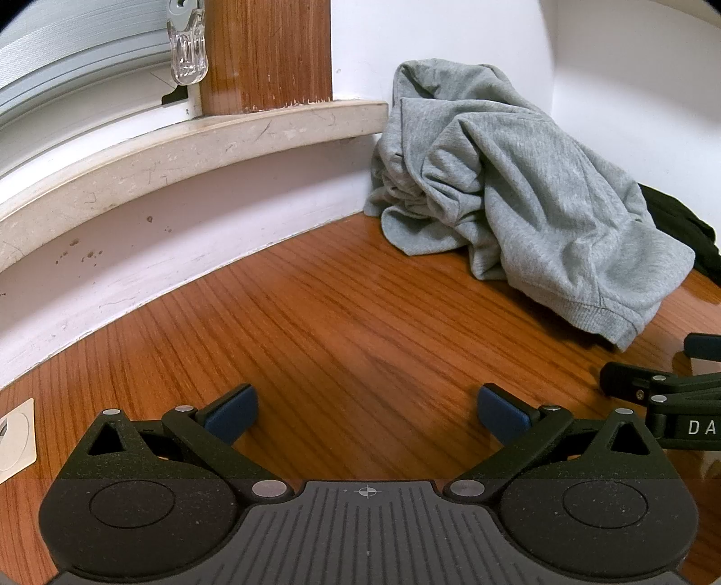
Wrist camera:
Query: Could you tell me how far apart the surface at 113,244 and the surface at 216,85 really are, in centimetres? Format: JSON
Result: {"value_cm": 14.9}
Query: I want to know how far the surface at 326,119 is from the camera. I need it in centimetres. Format: JSON
Result: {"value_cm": 21.2}
Query: Which object has the greater depth, the surface at 308,236 or the surface at 211,377? Format: JSON
Result: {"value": "surface at 308,236"}
Query: Let me check the distance from the surface at 223,226 to the surface at 326,119. I need it in centimetres. Format: JSON
Result: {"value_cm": 11.2}
